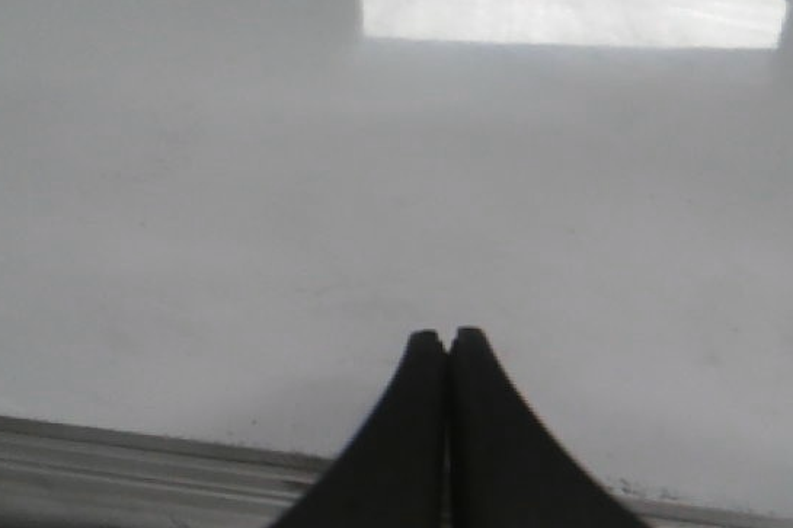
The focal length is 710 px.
Where do I need to move, side to side and up and down, to be pointing at the board @ (636, 221) (mm)? Just the number. Use signs: + is right and down.
(+42, -7)
Along the approach vector, what's the offset from the TCP to the board @ (636, 221) (mm)? Just the number.
51
